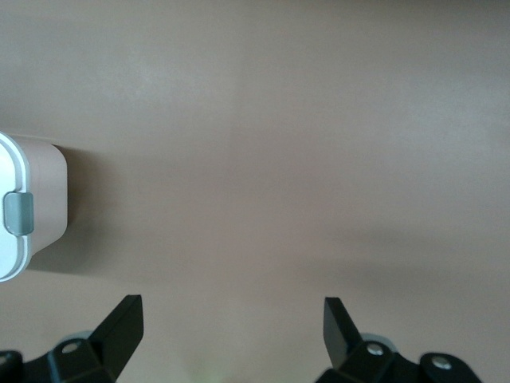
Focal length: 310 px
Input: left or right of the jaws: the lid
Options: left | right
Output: left
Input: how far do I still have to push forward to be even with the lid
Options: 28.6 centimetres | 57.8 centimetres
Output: 28.6 centimetres
